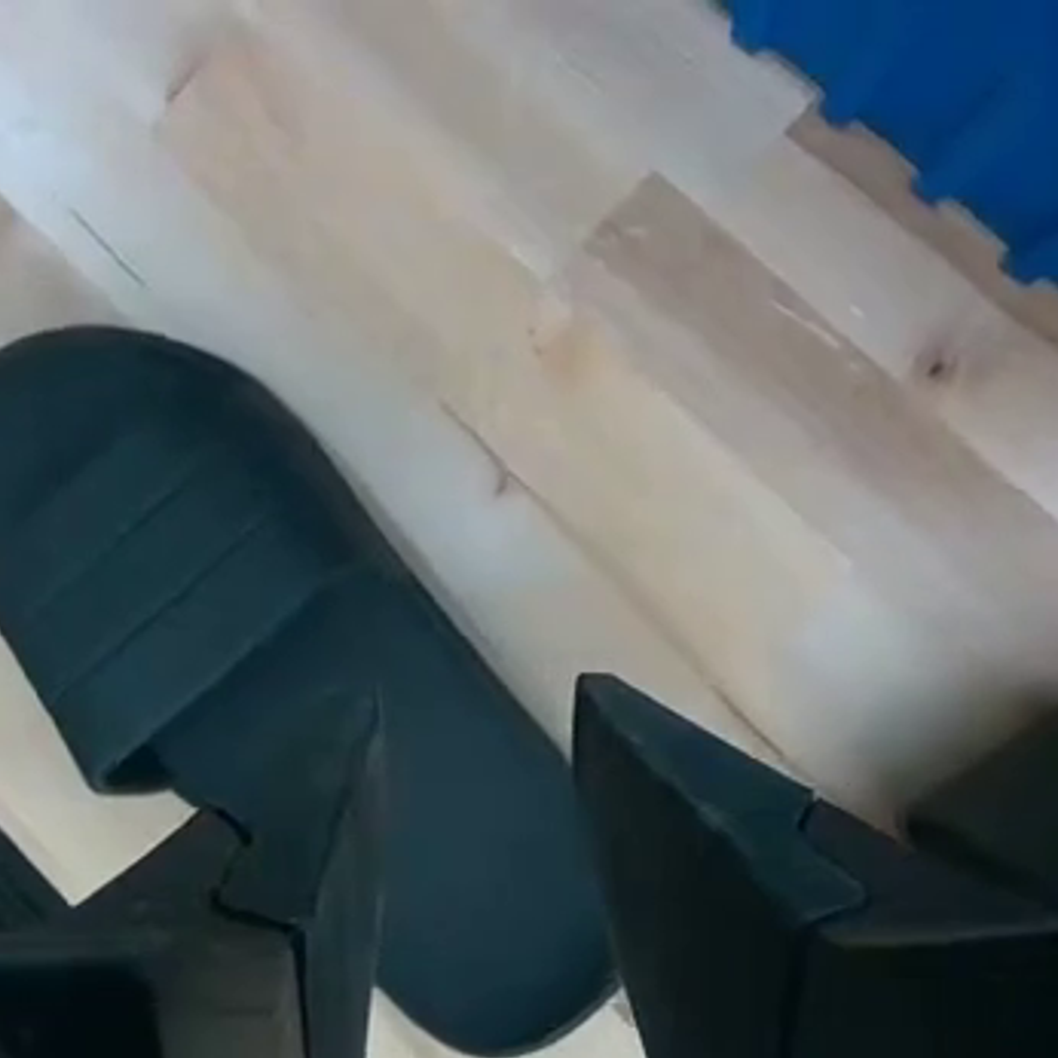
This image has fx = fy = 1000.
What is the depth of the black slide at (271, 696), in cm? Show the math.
Actual size ≈ 8.3 cm
Edges: (156, 788), (418, 582)
Apparent size = √((418 - 156)² + (788 - 582)²) = 333 px
Distance = focal length × actual size / apparent size = 1000 × 8.3 / 333 = 24.9 cm
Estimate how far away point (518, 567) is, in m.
0.28
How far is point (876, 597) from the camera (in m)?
0.27
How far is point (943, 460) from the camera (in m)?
0.26
